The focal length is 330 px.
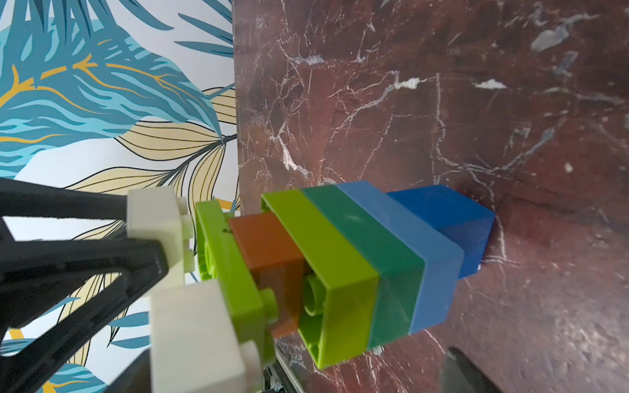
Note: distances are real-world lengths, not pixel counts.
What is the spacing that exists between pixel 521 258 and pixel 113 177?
61.1 cm

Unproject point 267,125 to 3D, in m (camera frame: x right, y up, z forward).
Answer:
(-0.063, 0.087, 0.427)

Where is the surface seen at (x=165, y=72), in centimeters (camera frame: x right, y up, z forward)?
(-27.3, 21.2, 57.6)

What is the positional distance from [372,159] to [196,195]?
19.10 inches

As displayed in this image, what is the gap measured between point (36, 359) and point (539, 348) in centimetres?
19.5

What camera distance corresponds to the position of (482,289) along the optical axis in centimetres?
17.2

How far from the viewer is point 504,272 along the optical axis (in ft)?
0.526

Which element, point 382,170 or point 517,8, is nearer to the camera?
point 517,8

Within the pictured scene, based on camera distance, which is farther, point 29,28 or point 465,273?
point 29,28

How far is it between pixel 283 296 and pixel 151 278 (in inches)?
2.16

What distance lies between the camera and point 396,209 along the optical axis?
5.55 inches

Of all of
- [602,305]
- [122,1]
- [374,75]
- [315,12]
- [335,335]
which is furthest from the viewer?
[122,1]

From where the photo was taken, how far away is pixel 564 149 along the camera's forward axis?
132 millimetres

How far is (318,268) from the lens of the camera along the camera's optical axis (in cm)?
10.5

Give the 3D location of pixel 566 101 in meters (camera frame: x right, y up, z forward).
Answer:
(0.096, 0.034, 0.129)

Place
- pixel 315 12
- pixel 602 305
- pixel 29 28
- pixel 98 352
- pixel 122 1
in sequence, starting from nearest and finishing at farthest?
pixel 602 305 → pixel 315 12 → pixel 29 28 → pixel 122 1 → pixel 98 352

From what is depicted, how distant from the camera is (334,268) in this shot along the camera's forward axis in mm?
106

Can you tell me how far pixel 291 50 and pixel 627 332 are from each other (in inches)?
12.52

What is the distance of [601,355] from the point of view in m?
0.131

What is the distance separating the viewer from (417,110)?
0.643 ft

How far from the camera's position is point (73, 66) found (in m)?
0.510

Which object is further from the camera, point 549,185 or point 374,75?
point 374,75
